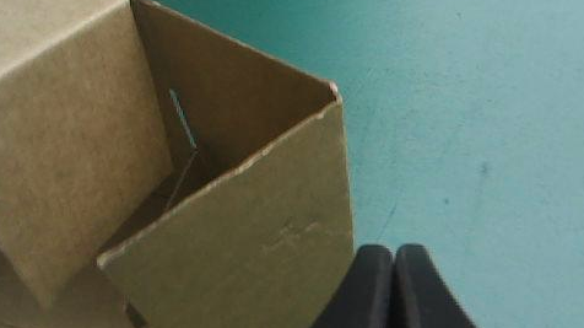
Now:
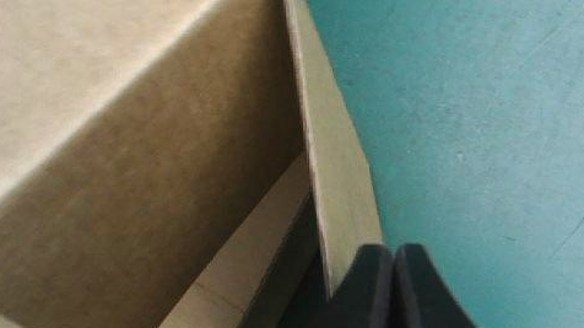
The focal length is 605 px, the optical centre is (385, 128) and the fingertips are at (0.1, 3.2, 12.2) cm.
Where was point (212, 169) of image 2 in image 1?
[102, 143]
